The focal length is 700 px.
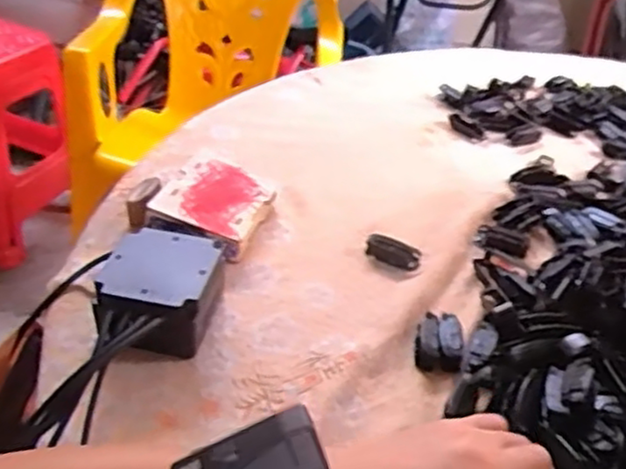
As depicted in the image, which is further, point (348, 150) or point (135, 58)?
point (135, 58)

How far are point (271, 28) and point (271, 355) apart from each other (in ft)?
4.495

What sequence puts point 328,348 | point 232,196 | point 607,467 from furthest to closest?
1. point 232,196
2. point 328,348
3. point 607,467

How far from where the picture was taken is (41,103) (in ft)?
6.905

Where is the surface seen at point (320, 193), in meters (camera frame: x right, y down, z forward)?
(0.007, -0.041, 0.696)

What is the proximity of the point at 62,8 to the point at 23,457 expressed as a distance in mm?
2061

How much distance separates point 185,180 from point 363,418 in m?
0.263

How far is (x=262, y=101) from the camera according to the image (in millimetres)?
838

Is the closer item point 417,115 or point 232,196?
point 232,196

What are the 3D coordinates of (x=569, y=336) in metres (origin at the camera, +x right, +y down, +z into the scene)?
(0.181, 0.072, 0.491)

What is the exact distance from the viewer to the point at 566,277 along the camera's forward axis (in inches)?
21.91

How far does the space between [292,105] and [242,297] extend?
0.358m

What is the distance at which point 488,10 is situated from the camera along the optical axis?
254.3 cm

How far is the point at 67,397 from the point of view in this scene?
0.430m

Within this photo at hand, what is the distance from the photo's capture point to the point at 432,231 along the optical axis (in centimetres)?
65.5

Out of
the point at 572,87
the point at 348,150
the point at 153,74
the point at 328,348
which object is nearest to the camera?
the point at 328,348

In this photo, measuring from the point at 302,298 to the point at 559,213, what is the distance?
0.288 metres

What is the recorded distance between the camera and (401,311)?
55.4cm

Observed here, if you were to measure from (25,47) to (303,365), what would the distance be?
1409mm

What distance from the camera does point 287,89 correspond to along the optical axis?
877mm

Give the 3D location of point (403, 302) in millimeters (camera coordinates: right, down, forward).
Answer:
(73, 55, 565)

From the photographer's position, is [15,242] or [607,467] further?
[15,242]

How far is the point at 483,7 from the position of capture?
99.93 inches
